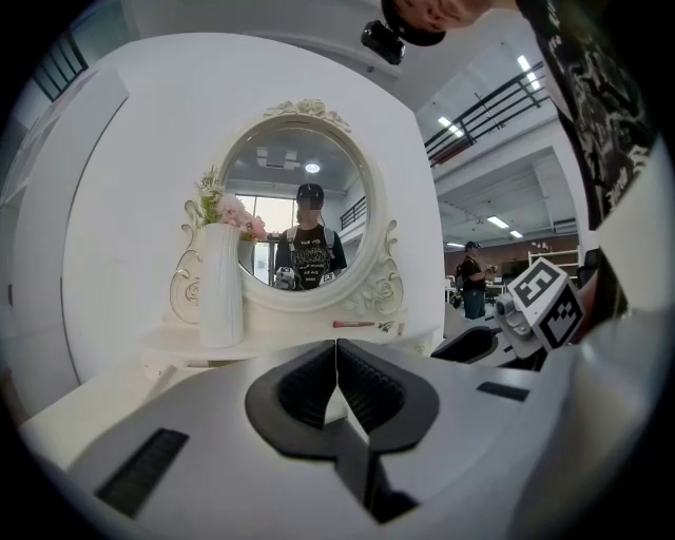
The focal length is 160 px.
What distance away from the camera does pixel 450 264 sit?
15.880ft

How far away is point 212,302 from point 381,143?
0.749 meters

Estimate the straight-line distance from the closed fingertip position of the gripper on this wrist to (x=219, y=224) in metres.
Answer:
0.303

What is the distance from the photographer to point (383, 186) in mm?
494

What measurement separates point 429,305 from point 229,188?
0.799m

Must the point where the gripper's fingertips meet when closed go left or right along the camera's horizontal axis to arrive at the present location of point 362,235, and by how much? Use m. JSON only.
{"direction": "right", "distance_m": 0.075}

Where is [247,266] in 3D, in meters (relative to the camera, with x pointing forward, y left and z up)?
(0.383, 0.232, -0.001)

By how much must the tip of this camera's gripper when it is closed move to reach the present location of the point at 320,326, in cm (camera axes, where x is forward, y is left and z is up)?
(29.3, 5.1, -10.7)

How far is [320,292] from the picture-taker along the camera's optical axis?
15.85 inches

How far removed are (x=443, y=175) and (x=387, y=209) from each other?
283.3cm

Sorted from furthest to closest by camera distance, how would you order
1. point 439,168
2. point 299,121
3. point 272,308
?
point 439,168 > point 299,121 > point 272,308

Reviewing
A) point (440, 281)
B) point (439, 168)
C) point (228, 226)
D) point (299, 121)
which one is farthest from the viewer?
point (439, 168)

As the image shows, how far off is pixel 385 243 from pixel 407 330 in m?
0.265

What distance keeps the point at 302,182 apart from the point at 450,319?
1230 millimetres

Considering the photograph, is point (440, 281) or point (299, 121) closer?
point (299, 121)

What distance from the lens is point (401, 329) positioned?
0.372 meters

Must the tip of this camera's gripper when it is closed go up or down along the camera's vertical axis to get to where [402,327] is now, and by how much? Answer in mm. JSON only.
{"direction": "down", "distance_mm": 110}

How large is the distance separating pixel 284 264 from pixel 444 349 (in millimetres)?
397

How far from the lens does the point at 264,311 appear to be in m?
0.361

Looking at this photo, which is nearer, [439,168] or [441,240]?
[441,240]

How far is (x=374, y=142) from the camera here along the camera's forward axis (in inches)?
20.47

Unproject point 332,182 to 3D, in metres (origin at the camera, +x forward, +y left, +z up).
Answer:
(0.488, 0.011, 0.273)

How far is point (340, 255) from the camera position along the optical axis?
46.8 cm

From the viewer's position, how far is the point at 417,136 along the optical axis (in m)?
0.666

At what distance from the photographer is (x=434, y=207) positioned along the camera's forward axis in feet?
2.097

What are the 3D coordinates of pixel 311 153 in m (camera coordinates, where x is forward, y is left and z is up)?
(0.463, 0.082, 0.377)

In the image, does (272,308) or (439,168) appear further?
(439,168)
